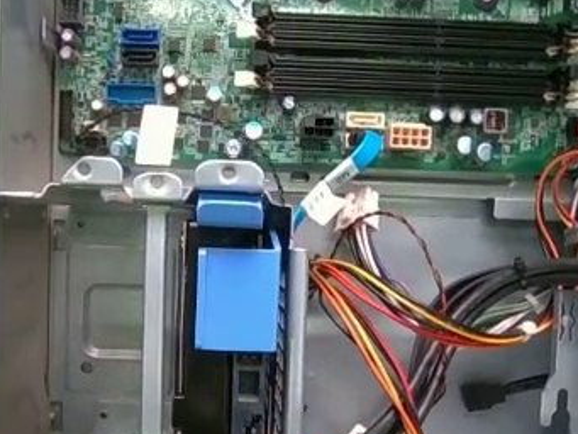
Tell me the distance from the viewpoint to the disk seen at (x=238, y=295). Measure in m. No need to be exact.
~0.17 m.
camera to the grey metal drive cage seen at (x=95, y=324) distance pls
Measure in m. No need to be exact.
~0.32 m.
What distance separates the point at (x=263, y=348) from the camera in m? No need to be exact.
~0.17 m.
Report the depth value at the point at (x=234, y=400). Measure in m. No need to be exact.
~0.17 m.
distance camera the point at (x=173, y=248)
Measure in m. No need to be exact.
~0.17 m.
